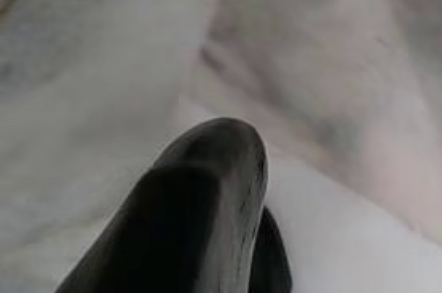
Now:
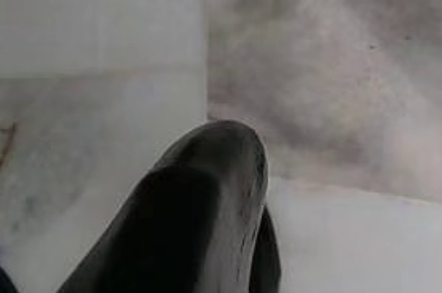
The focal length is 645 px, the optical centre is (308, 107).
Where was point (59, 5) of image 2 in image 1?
out of view
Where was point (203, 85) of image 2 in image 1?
[207, 18]
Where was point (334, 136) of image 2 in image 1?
[312, 111]
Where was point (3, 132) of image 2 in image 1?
out of view
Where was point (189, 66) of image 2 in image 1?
out of view
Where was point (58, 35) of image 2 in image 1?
out of view
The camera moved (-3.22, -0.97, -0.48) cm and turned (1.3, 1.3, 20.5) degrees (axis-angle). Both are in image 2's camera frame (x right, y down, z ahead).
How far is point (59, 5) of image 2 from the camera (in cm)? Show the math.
In image 1: out of view, so can't triangulate
Estimated depth ≈ 65.6 cm
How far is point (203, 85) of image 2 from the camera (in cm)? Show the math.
In image 1: (207, 18)
Lens distortion: small
Corrected for the turn = (207, 18) rotated by (-1.3, -1.3, -20.5) degrees = (170, 76)
Disparity in x = 170 - 203 = -33 px
Pixels from centre = 170 - 308 = -138 px
Depth = (focal length × move right - pixels from centre × move ahead) / disparity = (645 × (-3.22) - (-138) × (-0.48)) / (-33) = (-2076.9 - 66.24) / (-33) = -2143.14 / (-33) = 64.9 cm
